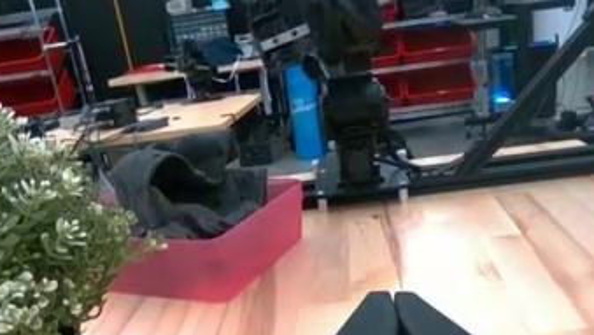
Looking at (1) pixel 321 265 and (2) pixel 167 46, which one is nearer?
(1) pixel 321 265

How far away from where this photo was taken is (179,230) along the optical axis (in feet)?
1.870

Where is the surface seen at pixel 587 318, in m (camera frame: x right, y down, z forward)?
(0.226, 0.116, 0.413)

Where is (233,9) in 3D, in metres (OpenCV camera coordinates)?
(-0.509, -1.293, 4.897)

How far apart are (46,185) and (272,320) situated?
245 millimetres

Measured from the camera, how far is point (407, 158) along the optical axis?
2.717 ft

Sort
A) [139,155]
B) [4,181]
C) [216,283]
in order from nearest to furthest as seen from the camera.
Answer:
[4,181] < [216,283] < [139,155]

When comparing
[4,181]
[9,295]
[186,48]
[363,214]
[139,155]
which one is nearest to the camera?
[9,295]

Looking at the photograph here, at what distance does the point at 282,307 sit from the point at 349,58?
30.8 centimetres

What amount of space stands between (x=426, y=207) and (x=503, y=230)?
0.401 ft

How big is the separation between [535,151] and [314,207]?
0.328 metres

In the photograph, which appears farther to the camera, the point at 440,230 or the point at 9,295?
the point at 440,230

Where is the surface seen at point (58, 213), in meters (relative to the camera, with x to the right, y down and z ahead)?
(-0.126, 0.025, 0.311)

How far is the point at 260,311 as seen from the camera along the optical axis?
0.509 m

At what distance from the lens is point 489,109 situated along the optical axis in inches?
177.73

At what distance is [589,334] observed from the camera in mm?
393

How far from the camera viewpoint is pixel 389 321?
0.087 metres

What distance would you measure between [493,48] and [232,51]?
6.732 feet

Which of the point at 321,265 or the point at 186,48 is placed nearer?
the point at 321,265

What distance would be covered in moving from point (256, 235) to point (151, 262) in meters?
0.105

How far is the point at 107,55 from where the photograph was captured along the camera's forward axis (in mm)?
4947

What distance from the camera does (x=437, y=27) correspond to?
4728mm

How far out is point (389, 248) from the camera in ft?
1.965
